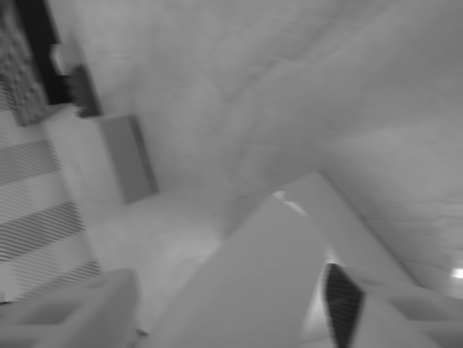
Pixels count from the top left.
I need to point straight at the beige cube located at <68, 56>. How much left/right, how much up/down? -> 222 millimeters to the left, 47 millimeters up
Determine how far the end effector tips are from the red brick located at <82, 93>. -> 399 millimeters
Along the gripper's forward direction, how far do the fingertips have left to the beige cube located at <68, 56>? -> 349 millimeters
